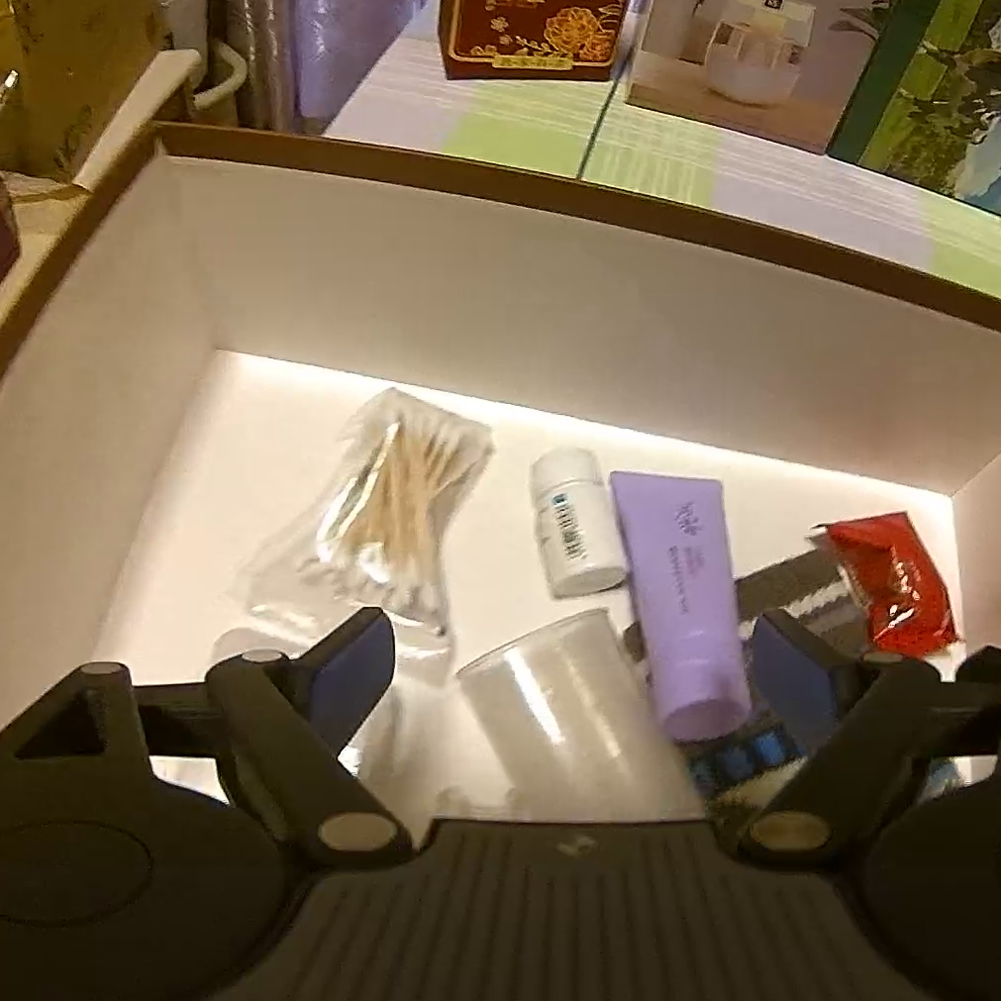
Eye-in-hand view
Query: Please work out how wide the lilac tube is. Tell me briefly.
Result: Just about 3.3 cm.
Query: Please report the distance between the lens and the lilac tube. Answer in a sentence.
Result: The lilac tube sits about 26.2 cm away.
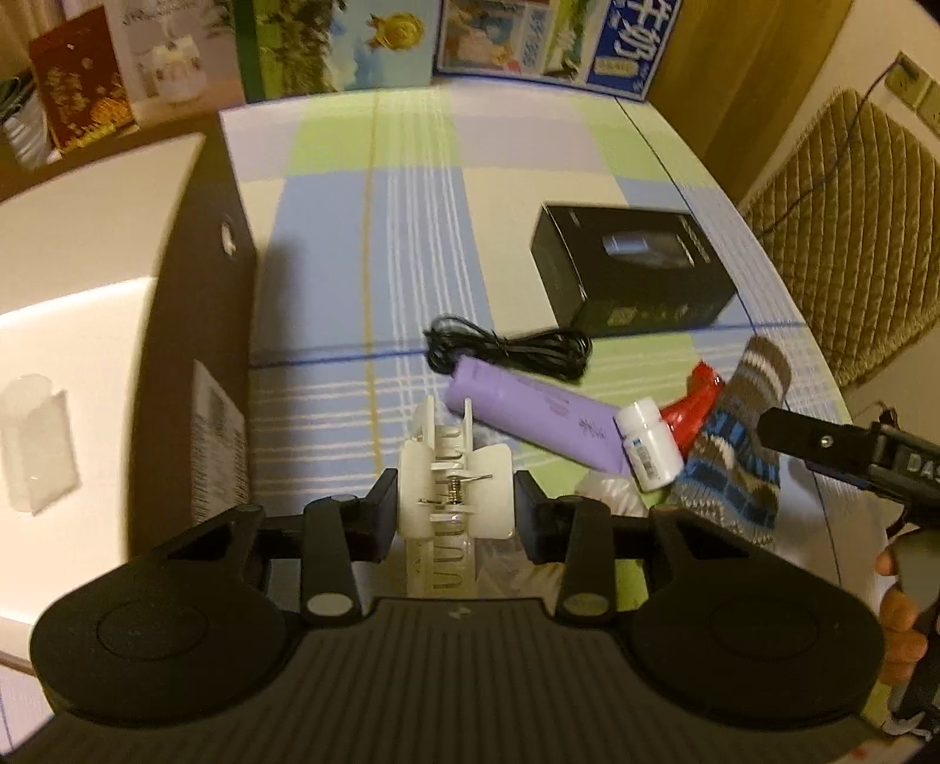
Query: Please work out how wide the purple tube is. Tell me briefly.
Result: Just about 3.3 cm.
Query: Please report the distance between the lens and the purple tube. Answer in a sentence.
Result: The purple tube sits about 22.2 cm away.
